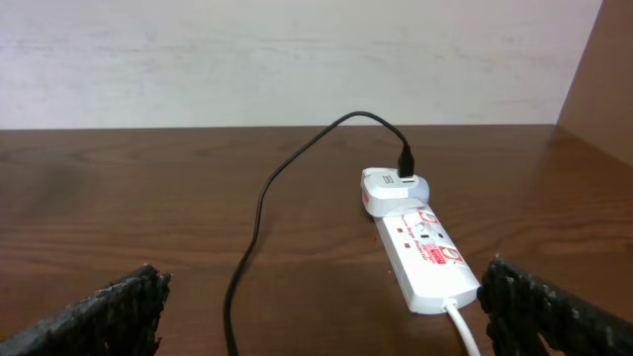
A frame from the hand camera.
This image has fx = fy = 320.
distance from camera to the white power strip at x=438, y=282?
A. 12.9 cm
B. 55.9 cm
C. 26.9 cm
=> C
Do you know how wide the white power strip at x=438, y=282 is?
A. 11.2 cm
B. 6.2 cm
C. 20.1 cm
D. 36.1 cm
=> B
